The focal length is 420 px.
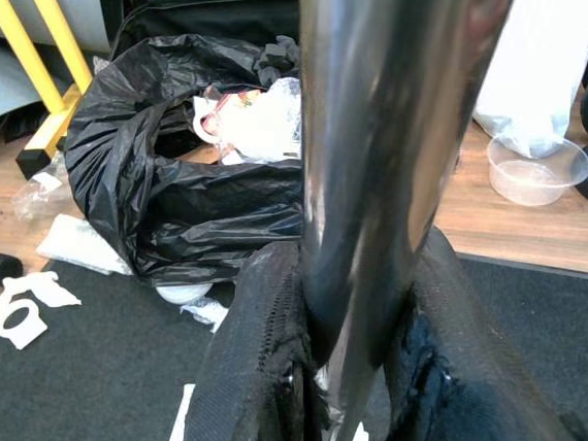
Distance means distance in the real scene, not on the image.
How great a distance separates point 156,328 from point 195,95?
0.407 m

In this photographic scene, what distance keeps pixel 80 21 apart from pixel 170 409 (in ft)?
2.731

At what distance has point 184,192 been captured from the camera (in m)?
0.586

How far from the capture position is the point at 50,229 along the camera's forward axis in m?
0.812

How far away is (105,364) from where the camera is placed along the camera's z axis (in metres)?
0.597

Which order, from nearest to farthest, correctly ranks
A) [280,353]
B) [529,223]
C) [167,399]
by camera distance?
1. [280,353]
2. [167,399]
3. [529,223]

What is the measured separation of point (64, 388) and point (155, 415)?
0.467ft

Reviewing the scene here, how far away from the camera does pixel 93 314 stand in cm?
65.7

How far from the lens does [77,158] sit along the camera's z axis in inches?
23.11

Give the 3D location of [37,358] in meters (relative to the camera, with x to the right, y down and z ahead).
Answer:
(-0.376, 0.202, 0.611)

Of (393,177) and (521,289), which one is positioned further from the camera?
(521,289)

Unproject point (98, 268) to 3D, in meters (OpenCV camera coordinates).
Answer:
(-0.334, 0.082, 0.714)

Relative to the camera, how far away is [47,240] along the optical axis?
76.7cm

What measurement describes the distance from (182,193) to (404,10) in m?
0.520

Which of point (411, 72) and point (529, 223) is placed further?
point (529, 223)

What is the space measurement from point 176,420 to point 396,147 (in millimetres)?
564

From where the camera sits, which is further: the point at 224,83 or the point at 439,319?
the point at 224,83

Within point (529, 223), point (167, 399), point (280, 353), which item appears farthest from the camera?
point (529, 223)

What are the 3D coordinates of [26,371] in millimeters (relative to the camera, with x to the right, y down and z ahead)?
(-385, 217, 598)

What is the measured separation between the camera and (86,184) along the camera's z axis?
0.577 meters

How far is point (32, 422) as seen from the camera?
21.53 inches

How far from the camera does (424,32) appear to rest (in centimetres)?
10.1

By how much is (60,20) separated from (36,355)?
0.681 metres
